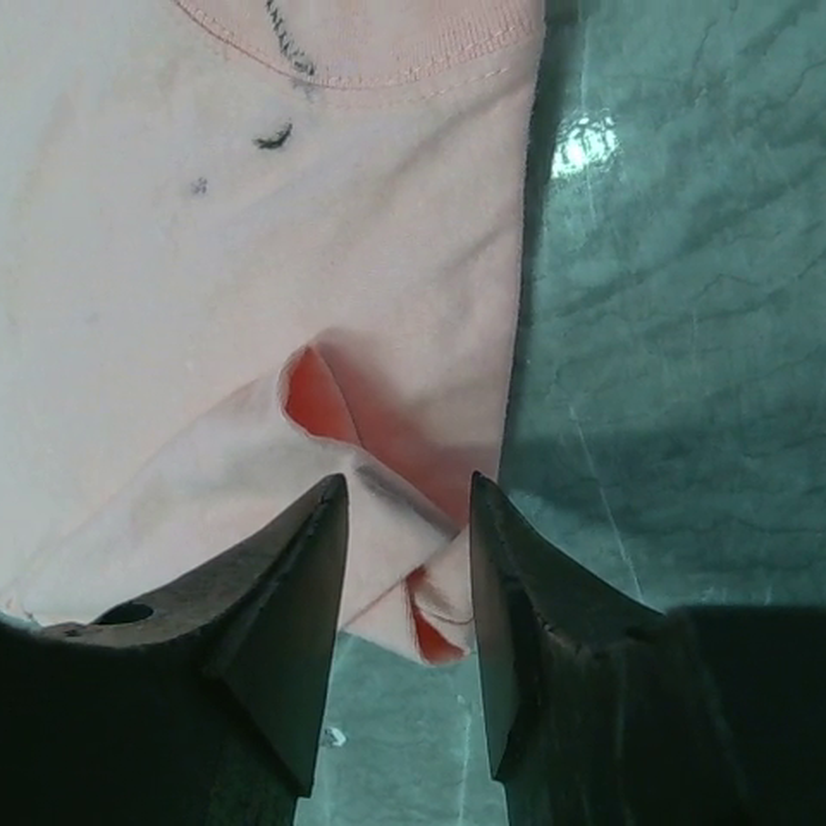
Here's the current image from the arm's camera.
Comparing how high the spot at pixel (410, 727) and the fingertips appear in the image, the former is lower.
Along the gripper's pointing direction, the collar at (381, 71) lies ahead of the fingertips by 6 cm.
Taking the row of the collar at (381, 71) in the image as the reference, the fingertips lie below it.
